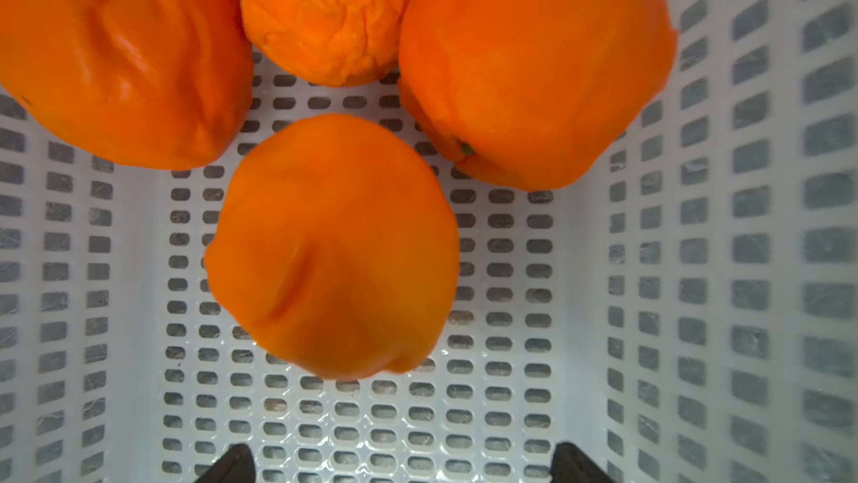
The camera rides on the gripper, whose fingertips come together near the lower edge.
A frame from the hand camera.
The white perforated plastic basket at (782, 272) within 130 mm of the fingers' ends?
Yes.
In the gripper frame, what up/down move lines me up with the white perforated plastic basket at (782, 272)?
Up: 51 mm.
